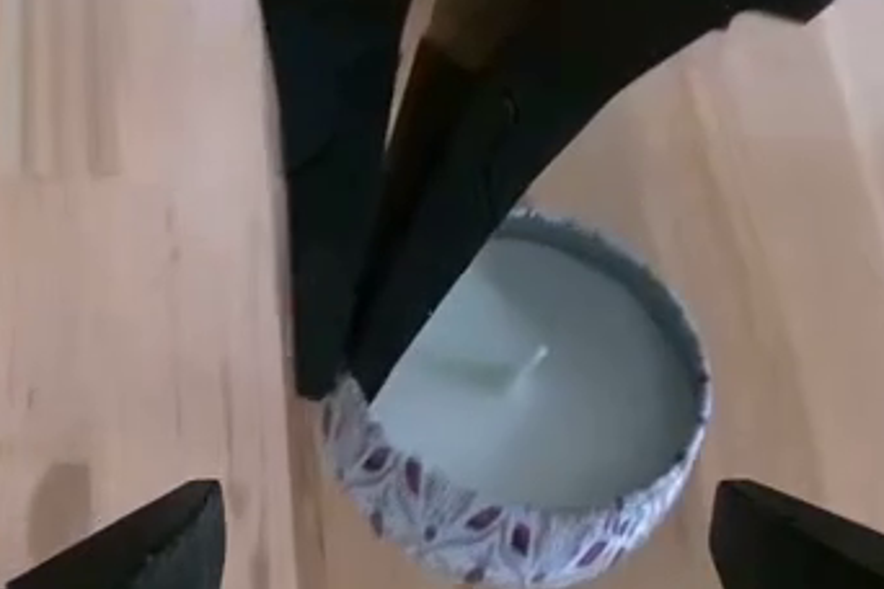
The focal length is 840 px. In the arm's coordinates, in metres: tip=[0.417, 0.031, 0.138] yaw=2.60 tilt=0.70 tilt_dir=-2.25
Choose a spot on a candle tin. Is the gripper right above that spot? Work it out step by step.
Candle tin: pixel (497, 546)
Going straight down, the gripper lands at: (481, 517)
Gap right in the picture ~ 0.002 m
Gap up in the picture ~ -0.003 m
Picture right, in the arm's axes = (cos(yaw), sin(yaw)) = (cos(2.60), sin(2.60)) = (-0.857, 0.516)
Picture up, in the arm's axes = (-sin(yaw), cos(yaw)) = (-0.516, -0.857)
Move = gap right * picture right + gap up * picture up = 0.002 * (-0.857, 0.516) + (-0.003) * (-0.516, -0.857) = (0.000, 0.004) m
Target = tip + move = (0.417, 0.031) + (0.000, 0.004) = (0.417, 0.035) m
Length of the move = sqrt(0.000**2 + 0.004**2) = 0.004 m
Lined up (within 0.02 m)? 0.004 < 0.02, so yes
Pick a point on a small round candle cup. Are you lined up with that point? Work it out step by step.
Small round candle cup: pixel (513, 458)
Going straight down, the gripper lands at: (481, 517)
Gap right in the picture ~ 0.006 m
Gap up in the picture ~ 0.009 m
Picture right, in the arm's axes = (cos(yaw), sin(yaw)) = (cos(2.60), sin(2.60)) = (-0.857, 0.516)
Picture up, in the arm's axes = (-sin(yaw), cos(yaw)) = (-0.516, -0.857)
Move = gap right * picture right + gap up * picture up = 0.006 * (-0.857, 0.516) + 0.009 * (-0.516, -0.857) = (-0.010, -0.005) m
Target = tip + move = (0.417, 0.031) + (-0.010, -0.005) = (0.407, 0.026) m
Length of the move = sqrt((-0.010)**2 + (-0.005)**2) = 0.011 m
Lined up (within 0.02 m)? 0.011 < 0.02, so yes
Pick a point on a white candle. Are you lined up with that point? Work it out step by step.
White candle: pixel (536, 396)
Going straight down, the gripper lands at: (481, 517)
Gap right in the picture ~ 0.011 m
Gap up in the picture ~ 0.021 m
Picture right, in the arm's axes = (cos(yaw), sin(yaw)) = (cos(2.60), sin(2.60)) = (-0.857, 0.516)
Picture up, in the arm's axes = (-sin(yaw), cos(yaw)) = (-0.516, -0.857)
Move = gap right * picture right + gap up * picture up = 0.011 * (-0.857, 0.516) + 0.021 * (-0.516, -0.857) = (-0.020, -0.012) m
Target = tip + move = (0.417, 0.031) + (-0.020, -0.012) = (0.397, 0.019) m
Length of the move = sqrt((-0.020)**2 + (-0.012)**2) = 0.023 m
Lined up (within 0.02 m)? 0.023 >= 0.02, so no
